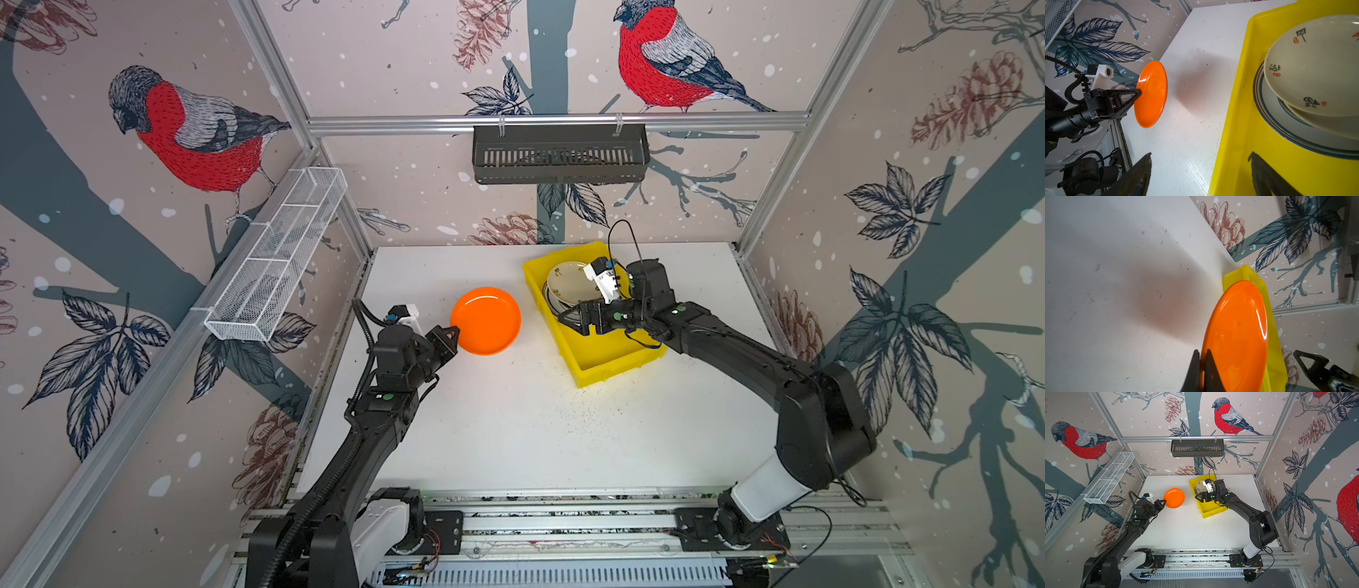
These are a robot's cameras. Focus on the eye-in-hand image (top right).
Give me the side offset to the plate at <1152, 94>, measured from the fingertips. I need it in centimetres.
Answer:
Roughly 12.0 centimetres to the left for the plate at <1152, 94>.
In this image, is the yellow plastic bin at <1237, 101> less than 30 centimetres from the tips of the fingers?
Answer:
yep
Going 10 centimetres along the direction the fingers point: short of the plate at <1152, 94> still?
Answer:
yep
